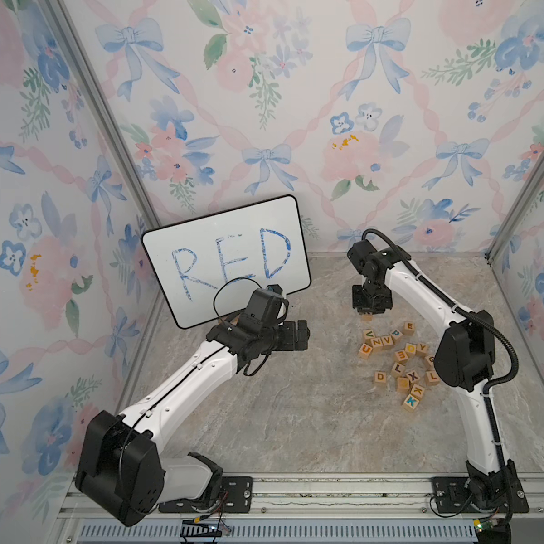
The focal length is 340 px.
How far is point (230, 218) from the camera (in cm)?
88.7
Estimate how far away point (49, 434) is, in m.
0.705
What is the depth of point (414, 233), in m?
1.209
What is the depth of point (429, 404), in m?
0.896
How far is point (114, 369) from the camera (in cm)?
93.9
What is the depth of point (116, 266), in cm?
96.0
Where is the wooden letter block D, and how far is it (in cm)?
(380, 376), 91.5 cm
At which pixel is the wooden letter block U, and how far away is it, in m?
(365, 351), 0.961 m
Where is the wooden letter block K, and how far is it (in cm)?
(411, 402), 87.2 cm
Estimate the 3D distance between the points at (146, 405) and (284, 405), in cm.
48.5
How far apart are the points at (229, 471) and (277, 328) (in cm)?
37.3
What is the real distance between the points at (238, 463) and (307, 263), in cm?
56.9
